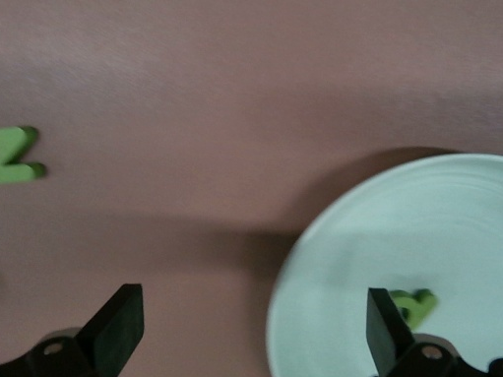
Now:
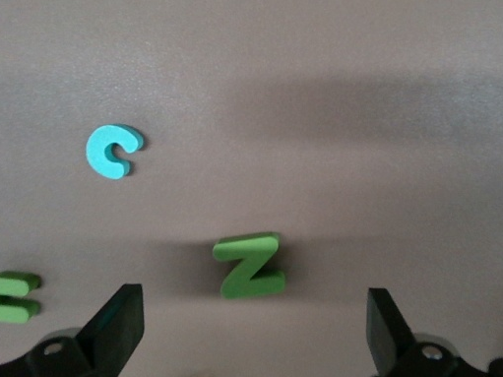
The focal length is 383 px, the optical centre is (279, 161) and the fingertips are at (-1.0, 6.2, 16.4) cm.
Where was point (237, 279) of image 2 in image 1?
out of view
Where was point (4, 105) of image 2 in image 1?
out of view
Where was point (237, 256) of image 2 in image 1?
out of view
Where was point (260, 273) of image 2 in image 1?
[13, 163]
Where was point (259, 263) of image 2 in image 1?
[9, 150]
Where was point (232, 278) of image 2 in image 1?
out of view
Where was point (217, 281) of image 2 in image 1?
out of view
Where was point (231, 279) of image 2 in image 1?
out of view
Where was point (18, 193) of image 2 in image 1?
out of view
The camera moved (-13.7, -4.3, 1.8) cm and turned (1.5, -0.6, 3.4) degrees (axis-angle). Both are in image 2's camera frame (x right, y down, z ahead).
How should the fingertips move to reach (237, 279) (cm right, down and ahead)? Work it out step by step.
In image 1: out of view, so can't triangulate
Depth by eye ≈ 18.6 cm
Right of the camera = (x - centre x) · depth / focal length = (237 - 279) · 18.6 / 383 = -2.0 cm
Down from the camera = (y - centre y) · depth / focal length = (279 - 161) · 18.6 / 383 = 5.7 cm
Offset = (right, down, depth) - fingertips = (-2.0, 5.7, 18.6) - (-1.0, 6.2, 16.4) = (-1.0, -0.5, 2.2) cm
Is that point where the fingertips would close? no
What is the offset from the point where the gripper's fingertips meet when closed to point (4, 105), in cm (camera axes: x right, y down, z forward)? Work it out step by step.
In image 1: out of view, so can't triangulate
Depth by eye ≈ 17.9 cm
Right of the camera = (x - centre x) · depth / focal length = (4 - 279) · 17.9 / 383 = -12.9 cm
Down from the camera = (y - centre y) · depth / focal length = (105 - 161) · 17.9 / 383 = -2.6 cm
Offset = (right, down, depth) - fingertips = (-12.9, -2.6, 17.9) - (-1.0, 6.2, 16.4) = (-11.9, -8.8, 1.5) cm
Is that point where the fingertips would close? no
